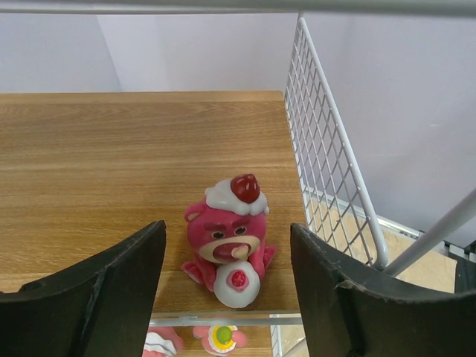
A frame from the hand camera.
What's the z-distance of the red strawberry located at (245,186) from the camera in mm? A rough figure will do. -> It's about 119 mm away.
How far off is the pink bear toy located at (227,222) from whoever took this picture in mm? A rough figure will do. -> Roughly 120 mm from the viewpoint.
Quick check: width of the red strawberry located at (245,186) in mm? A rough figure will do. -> Around 10 mm, I'd say.
